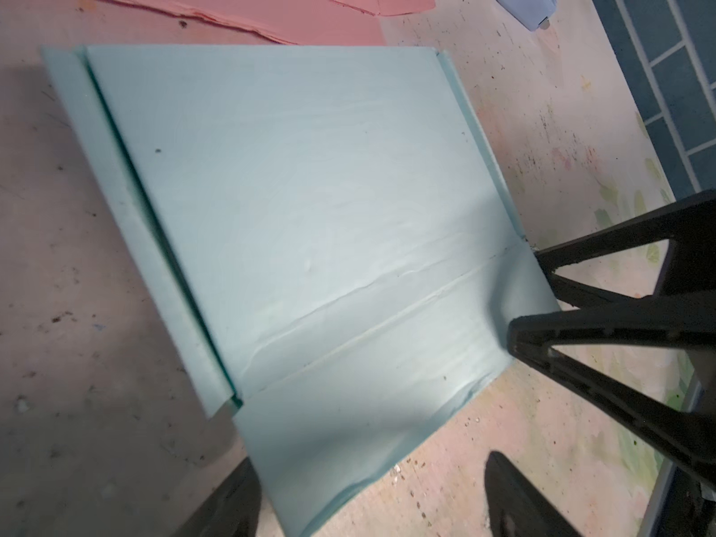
Quick one: depth of the spot at (403, 508)? Answer: Depth: 13.7 centimetres.
I'm trying to tell which is farther from the camera, the spot at (64, 355) or the spot at (591, 253). Answer: That would be the spot at (591, 253).
The spot at (521, 434) — depth? Answer: That's 18.0 centimetres.
distance camera the spot at (188, 234) Answer: 8.9 centimetres, roughly.
Estimate the camera's range to the spot at (563, 448). Answer: Close to 19.5 centimetres.
Camera distance of the spot at (441, 347)? Answer: Somewhere near 11.3 centimetres.
